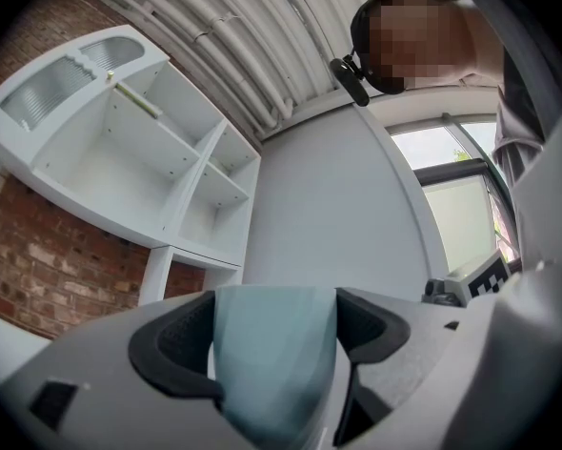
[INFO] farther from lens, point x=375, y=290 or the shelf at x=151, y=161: Point x=375, y=290.
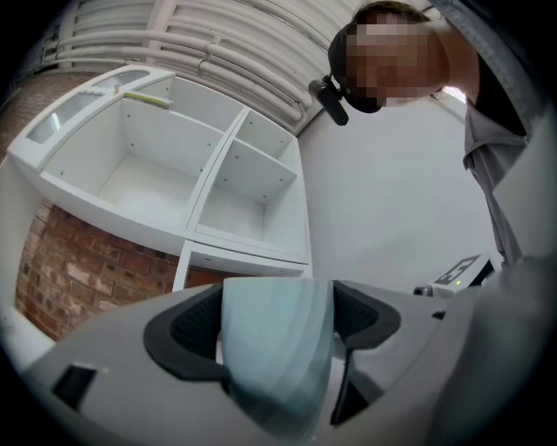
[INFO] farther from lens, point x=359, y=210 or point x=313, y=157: Point x=313, y=157.
